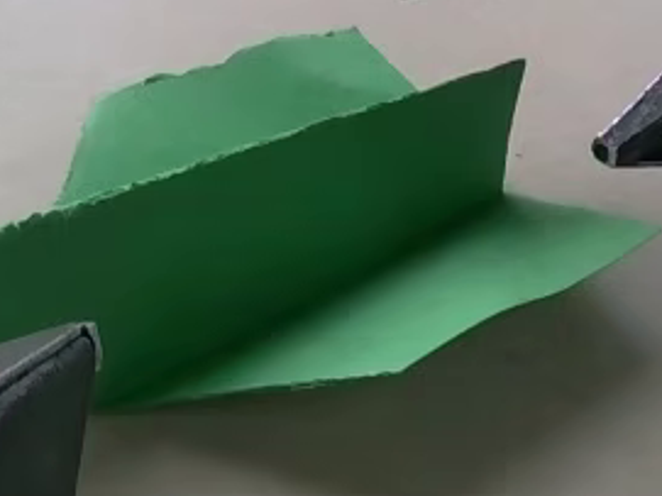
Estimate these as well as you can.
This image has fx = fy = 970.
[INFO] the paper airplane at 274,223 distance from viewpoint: 17.3 cm
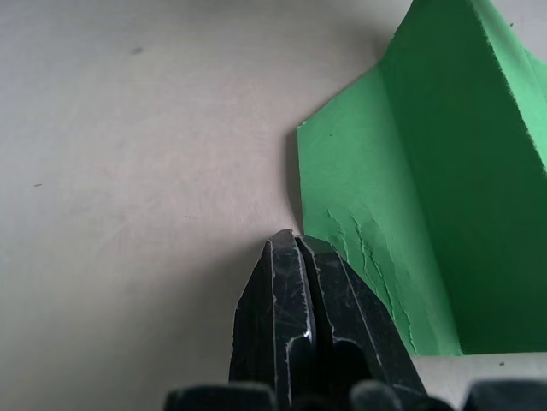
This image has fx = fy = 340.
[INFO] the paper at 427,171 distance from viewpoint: 10.4 cm
